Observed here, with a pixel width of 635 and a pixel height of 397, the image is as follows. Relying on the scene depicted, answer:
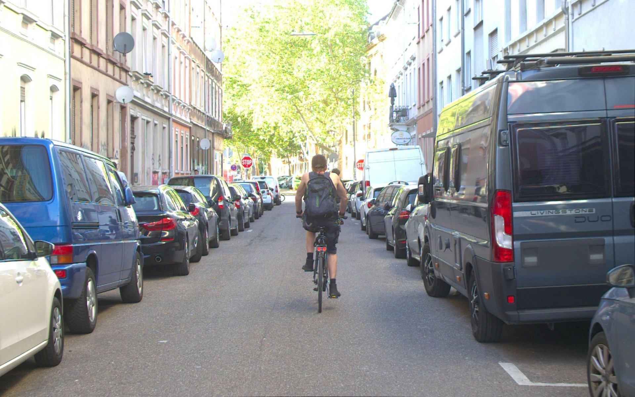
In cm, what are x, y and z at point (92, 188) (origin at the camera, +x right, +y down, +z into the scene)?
(-228, -7, 1158)

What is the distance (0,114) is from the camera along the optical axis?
23044mm

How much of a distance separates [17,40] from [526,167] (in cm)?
1678

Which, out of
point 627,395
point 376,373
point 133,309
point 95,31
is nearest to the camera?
point 627,395

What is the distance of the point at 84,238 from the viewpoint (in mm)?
10890

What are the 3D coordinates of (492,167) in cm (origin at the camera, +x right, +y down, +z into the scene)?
(147, -22, 944)

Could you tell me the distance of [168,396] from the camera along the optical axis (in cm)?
802

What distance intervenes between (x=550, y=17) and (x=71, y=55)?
12.0 m

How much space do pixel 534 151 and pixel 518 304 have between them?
127 cm

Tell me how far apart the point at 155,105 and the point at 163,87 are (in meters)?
2.54

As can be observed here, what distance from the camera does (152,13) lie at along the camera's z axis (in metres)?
42.4

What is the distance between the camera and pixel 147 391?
8.27 metres

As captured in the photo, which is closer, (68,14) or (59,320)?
(59,320)

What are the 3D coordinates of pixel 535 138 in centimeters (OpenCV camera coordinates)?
(182, -46, 937)

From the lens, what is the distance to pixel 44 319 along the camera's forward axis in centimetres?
850

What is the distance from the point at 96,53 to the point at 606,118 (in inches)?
964

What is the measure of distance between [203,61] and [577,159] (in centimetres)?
5242

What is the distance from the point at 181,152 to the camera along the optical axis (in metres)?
50.5

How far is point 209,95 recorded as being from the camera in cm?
6405

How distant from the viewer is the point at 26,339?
7.91 m

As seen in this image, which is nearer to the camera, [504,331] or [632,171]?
[632,171]

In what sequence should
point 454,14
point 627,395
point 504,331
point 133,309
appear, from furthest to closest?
point 454,14, point 133,309, point 504,331, point 627,395

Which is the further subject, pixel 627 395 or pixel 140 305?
pixel 140 305
